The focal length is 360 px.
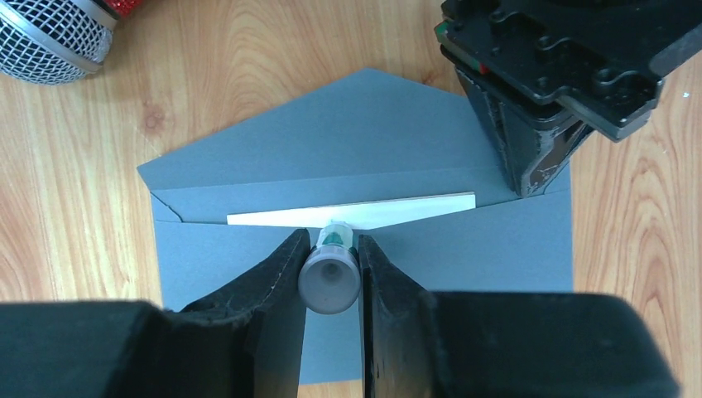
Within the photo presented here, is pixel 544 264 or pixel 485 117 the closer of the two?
pixel 485 117

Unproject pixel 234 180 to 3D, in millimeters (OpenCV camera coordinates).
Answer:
(-58, -9, 182)

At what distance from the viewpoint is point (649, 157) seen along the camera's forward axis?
191 millimetres

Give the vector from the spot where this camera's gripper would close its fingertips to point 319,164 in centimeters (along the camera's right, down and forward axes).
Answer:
(-0.9, -3.5, 3.4)

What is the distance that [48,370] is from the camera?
30mm

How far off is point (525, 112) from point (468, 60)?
29 millimetres

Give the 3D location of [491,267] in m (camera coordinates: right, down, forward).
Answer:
(0.078, 0.038, 0.191)

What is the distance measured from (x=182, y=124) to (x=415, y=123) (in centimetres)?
11.9

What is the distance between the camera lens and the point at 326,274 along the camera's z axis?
111 millimetres

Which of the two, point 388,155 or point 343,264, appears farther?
point 388,155

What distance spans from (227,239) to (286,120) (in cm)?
6.8

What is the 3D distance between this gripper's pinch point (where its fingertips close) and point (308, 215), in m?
0.04

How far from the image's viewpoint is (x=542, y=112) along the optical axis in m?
0.11

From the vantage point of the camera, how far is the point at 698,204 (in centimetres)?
19.5

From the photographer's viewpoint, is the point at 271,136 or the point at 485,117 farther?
the point at 271,136

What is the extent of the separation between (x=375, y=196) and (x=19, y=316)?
0.16m

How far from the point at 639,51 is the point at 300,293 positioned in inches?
4.52

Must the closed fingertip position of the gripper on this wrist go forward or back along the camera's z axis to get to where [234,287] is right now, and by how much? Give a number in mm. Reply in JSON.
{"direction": "back", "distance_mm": 59}

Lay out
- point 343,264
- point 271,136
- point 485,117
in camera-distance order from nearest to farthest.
point 343,264 < point 485,117 < point 271,136

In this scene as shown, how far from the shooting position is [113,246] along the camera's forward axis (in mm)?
182

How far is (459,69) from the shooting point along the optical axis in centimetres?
14.0

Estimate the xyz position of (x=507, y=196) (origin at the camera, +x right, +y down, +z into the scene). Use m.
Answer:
(0.085, -0.001, 0.189)

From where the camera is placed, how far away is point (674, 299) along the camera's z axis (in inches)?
7.83

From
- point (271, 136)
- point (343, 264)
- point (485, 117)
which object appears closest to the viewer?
point (343, 264)

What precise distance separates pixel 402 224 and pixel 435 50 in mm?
91

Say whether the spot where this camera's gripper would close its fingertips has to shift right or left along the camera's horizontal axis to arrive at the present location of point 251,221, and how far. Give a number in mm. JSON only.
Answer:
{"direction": "left", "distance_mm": 44}

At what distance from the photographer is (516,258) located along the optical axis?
0.19 meters
